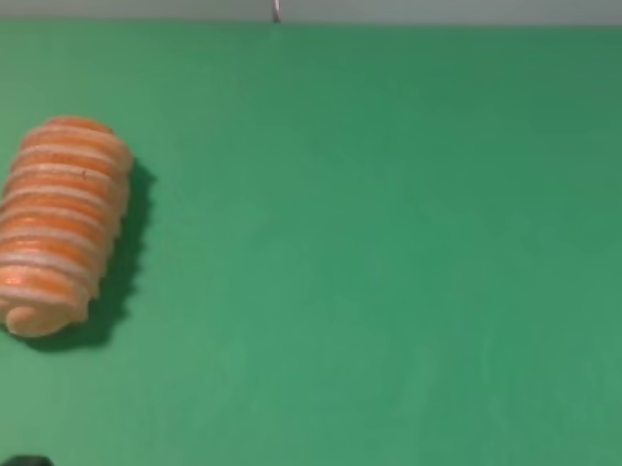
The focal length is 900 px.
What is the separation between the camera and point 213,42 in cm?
67.2

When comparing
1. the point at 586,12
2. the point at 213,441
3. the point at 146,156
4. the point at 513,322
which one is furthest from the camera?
the point at 586,12

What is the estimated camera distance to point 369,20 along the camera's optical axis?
679 mm

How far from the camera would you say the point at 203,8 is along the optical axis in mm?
682

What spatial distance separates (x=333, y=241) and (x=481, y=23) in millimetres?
254

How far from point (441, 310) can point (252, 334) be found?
0.10 meters

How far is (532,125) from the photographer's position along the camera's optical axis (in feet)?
1.93

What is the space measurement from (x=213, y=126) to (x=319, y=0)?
0.467ft

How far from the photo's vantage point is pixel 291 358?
1.488 ft

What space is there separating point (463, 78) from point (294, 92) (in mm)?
118

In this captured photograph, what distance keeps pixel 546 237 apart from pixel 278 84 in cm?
22.4

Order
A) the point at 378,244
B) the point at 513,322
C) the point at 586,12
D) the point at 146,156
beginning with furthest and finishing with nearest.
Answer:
the point at 586,12 > the point at 146,156 > the point at 378,244 > the point at 513,322

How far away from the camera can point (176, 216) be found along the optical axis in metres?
0.54

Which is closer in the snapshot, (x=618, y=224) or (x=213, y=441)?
(x=213, y=441)

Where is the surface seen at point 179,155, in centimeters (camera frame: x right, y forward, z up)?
(-8.3, 57.8, 4.9)

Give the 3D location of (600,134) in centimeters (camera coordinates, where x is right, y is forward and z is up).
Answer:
(18.7, 57.6, 6.4)

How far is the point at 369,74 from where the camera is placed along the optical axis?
63.6 cm

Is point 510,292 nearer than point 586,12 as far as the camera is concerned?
Yes

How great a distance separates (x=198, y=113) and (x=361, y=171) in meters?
0.12

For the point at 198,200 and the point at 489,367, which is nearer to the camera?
the point at 489,367

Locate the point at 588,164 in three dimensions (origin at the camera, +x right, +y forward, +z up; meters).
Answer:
(0.173, 0.555, 0.043)

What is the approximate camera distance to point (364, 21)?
2.231 feet

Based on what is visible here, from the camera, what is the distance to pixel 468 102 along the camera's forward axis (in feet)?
1.99
